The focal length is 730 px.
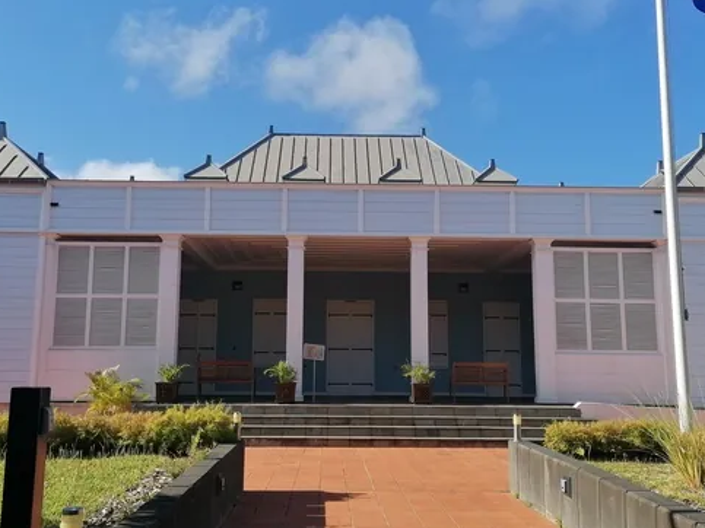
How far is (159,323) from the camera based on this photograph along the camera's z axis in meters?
14.8

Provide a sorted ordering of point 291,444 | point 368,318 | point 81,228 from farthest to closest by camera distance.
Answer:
1. point 368,318
2. point 81,228
3. point 291,444

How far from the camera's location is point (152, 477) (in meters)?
6.41

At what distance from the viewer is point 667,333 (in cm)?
1491

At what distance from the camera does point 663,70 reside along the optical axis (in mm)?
9192

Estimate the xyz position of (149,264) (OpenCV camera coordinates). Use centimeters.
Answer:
(-421, 2, 1517)

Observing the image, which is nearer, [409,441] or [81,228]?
[409,441]

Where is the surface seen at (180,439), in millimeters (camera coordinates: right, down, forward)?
(-1961, 2001, 8316)

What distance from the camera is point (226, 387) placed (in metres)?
17.7

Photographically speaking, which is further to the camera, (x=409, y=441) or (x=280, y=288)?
(x=280, y=288)

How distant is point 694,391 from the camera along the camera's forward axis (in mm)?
14530

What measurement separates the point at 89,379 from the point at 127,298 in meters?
1.80

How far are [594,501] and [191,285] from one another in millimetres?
14265

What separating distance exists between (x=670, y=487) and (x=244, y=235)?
1046cm

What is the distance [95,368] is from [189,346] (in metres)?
3.48

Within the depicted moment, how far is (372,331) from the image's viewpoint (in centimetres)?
1825

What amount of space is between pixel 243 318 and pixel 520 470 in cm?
1136

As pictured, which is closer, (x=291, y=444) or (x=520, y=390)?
(x=291, y=444)

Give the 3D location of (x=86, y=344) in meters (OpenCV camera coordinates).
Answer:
(-5.41, 1.65, 14.88)

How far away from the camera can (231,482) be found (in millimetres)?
7025

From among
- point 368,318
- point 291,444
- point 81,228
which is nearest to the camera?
point 291,444

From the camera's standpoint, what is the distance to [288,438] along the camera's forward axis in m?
12.3

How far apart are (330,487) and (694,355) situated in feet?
32.2
